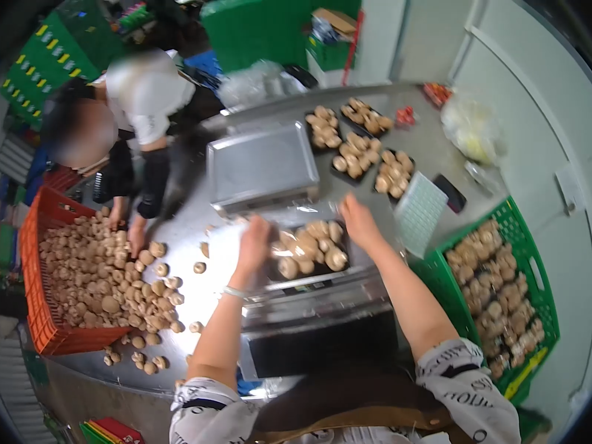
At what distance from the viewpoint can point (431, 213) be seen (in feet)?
2.09

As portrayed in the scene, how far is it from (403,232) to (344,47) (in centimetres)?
96.2

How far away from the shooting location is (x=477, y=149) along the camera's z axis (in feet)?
1.84

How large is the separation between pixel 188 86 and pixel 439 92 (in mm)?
954

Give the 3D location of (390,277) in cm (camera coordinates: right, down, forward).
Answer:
(17.9, 10.3, 39.5)

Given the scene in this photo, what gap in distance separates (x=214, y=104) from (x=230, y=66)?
0.77 meters

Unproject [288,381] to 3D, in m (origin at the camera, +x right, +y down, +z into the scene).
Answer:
(-0.020, 0.464, 0.544)

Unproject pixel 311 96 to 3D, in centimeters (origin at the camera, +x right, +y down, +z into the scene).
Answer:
(6.2, -49.6, 80.8)

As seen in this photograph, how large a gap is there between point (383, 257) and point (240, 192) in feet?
1.36

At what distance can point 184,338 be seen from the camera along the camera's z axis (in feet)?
2.03

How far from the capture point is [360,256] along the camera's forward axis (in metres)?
0.51

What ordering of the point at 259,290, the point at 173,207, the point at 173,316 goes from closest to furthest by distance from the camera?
the point at 259,290 → the point at 173,316 → the point at 173,207

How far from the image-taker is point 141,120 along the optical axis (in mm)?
481

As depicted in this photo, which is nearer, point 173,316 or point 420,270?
point 420,270

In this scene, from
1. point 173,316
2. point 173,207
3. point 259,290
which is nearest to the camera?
point 259,290

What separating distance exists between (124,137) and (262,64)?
92.5 centimetres

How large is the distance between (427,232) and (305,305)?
1.447ft

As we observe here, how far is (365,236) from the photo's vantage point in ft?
1.43

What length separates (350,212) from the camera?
1.508ft

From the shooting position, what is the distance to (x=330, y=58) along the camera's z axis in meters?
0.98

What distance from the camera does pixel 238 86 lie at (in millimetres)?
1168

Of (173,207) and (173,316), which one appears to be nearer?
(173,316)
